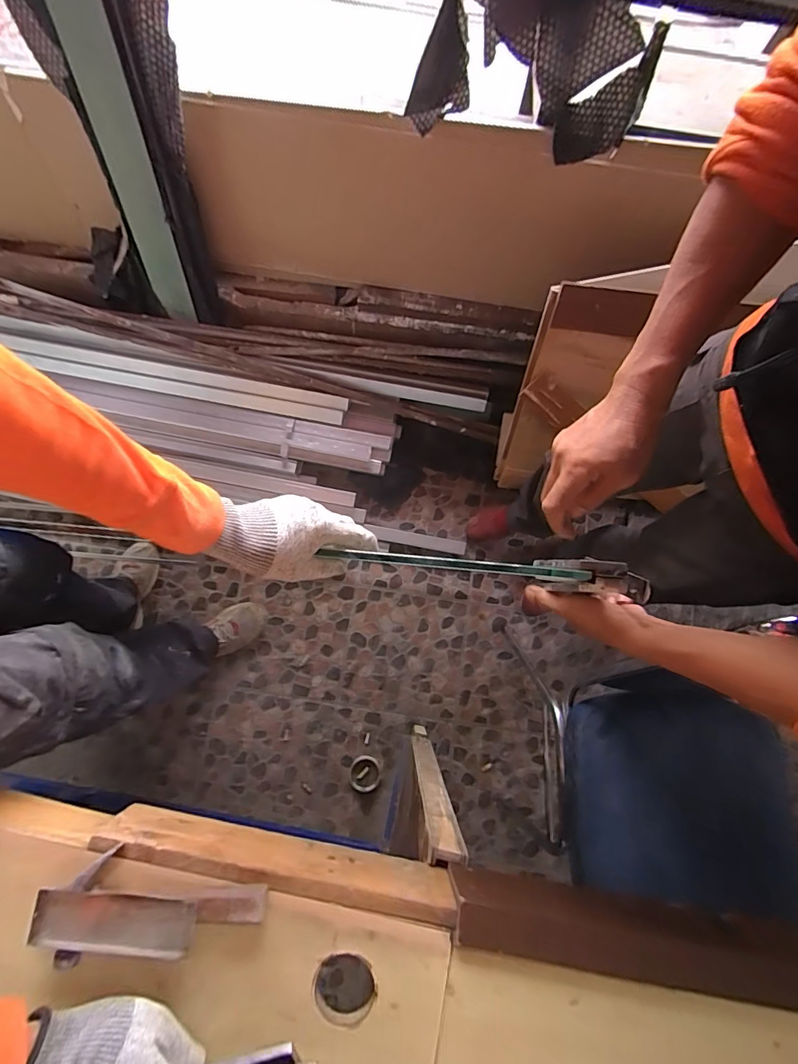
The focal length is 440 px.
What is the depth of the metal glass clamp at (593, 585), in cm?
46.4
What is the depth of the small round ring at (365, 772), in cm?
116.2
